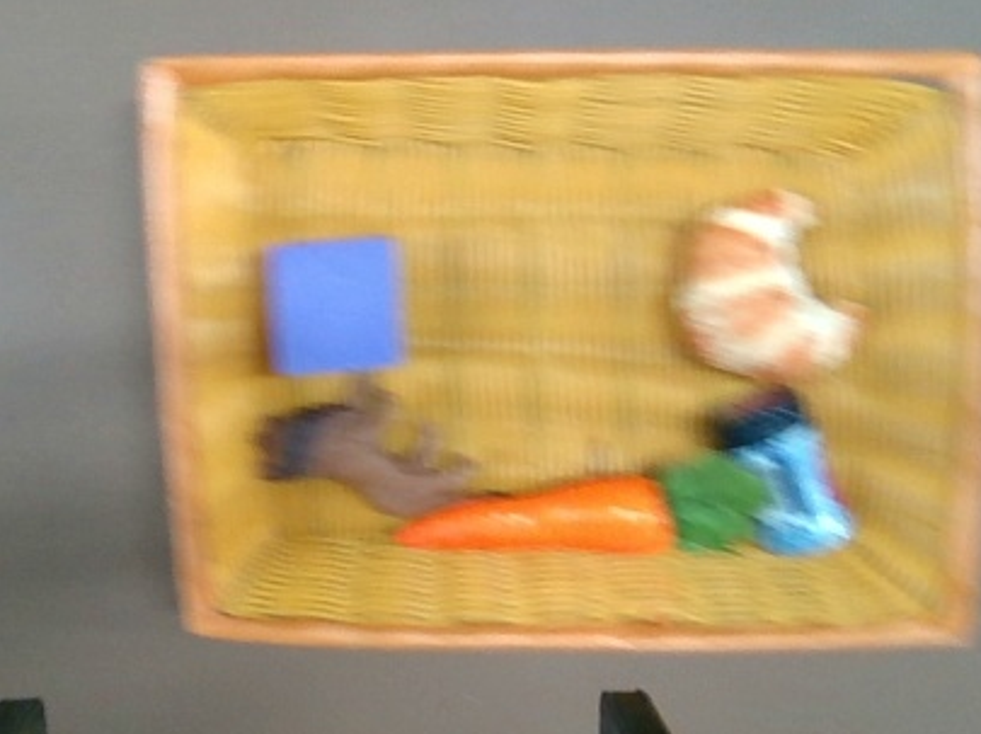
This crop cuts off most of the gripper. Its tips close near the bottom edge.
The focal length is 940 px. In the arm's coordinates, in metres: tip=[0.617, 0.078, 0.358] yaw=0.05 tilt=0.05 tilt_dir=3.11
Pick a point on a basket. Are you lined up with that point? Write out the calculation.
Basket: at (538, 182)
Going straight down, the gripper lands at: (399, 405)
Error right in the picture ≈ 0.075 m
Error up in the picture ≈ 0.118 m
Picture right, in the arm's axes = (cos(yaw), sin(yaw)) = (cos(0.05), sin(0.05)) = (0.999, 0.050)
Picture up, in the arm's axes = (-sin(yaw), cos(yaw)) = (-0.050, 0.999)
Move = error right * picture right + error up * picture up = 0.075 * (0.999, 0.050) + 0.118 * (-0.050, 0.999) = (0.069, 0.122) m
New position = tip + move = (0.617, 0.078) + (0.069, 0.122) = (0.686, 0.200) m
Length of the move = sqrt(0.069^2 + 0.122^2) = 0.140 m
Lined up (within 0.02 m)? 0.140 >= 0.02, so no
